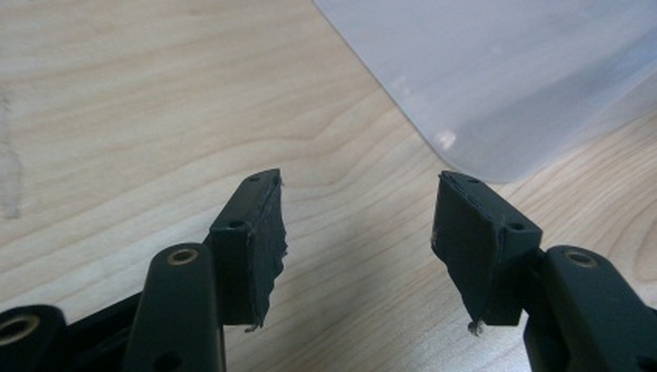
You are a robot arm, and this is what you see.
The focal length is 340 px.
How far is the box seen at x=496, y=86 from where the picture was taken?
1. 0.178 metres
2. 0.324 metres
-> 1.
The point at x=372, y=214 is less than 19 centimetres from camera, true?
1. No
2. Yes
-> 2.
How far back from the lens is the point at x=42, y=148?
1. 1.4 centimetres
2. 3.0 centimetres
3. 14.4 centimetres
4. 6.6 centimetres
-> 3.
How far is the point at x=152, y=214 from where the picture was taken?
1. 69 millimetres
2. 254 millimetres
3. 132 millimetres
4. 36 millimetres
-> 3.
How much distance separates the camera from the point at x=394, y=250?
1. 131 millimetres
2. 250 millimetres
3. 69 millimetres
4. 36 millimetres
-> 1.
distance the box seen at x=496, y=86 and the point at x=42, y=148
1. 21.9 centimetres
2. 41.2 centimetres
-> 1.
